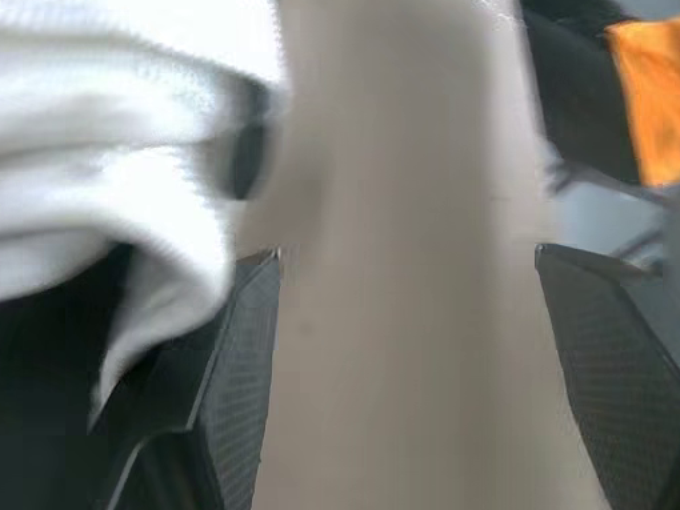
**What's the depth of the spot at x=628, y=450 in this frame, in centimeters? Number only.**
6.9

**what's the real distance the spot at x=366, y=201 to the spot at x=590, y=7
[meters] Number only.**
0.899

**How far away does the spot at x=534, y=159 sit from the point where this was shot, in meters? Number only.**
0.210

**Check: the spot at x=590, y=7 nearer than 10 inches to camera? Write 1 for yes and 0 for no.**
0

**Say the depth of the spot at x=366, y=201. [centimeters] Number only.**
16.0

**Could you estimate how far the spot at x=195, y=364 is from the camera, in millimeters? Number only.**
64

